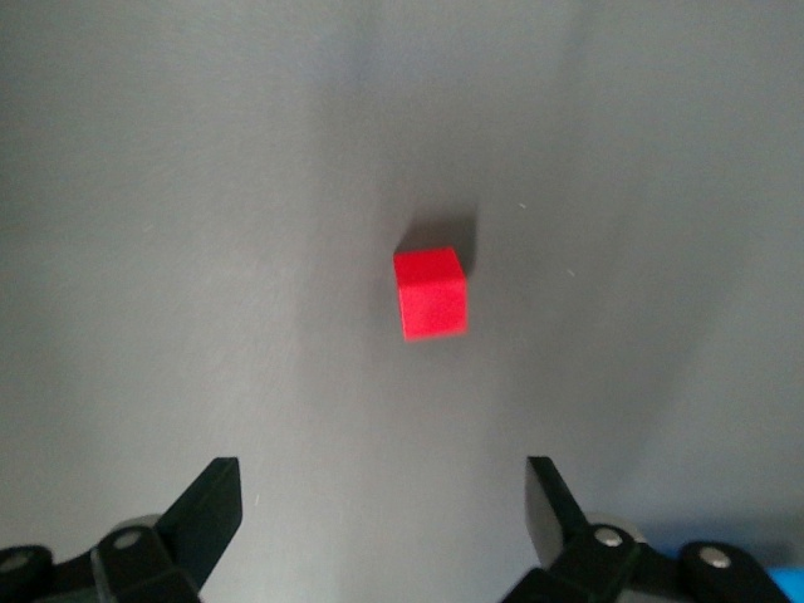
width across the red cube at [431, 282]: 3.5 cm
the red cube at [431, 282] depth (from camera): 24.6 cm
